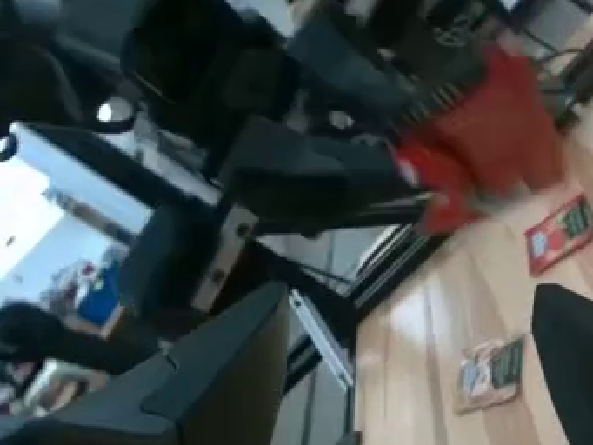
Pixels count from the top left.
Operator: Is the surface at column 350, row 47 further back in the scene than the surface at column 552, row 350?
A: No B: Yes
Robot: B
Operator: does the surface at column 167, row 32 sit further than 10 centimeters away from the lens
A: No B: Yes
Robot: B
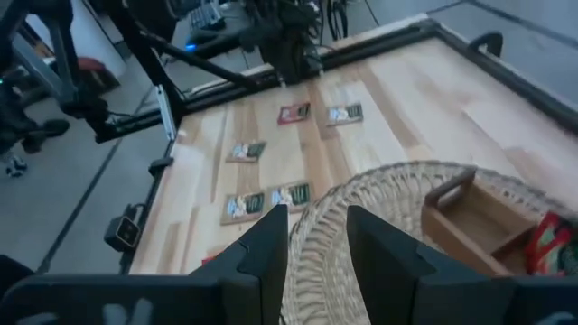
Operator: Is the surface at column 135, row 185 further back in the scene than the surface at column 248, row 208?
A: No B: Yes
Robot: B
Operator: does the surface at column 515, row 136 sit further than 80 centimeters away from the lens
A: No B: Yes
Robot: A
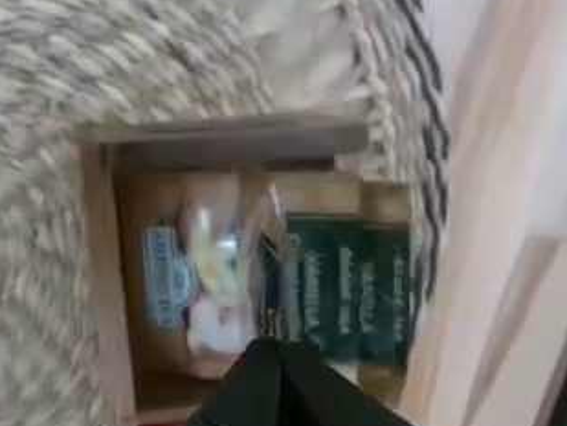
Operator: Is the surface at column 66, row 179 further back in the scene than the surface at column 378, row 347?
A: Yes B: No
Robot: A
Operator: does the surface at column 289, row 37 sit further than 40 centimeters away from the lens
A: Yes B: No
Robot: B
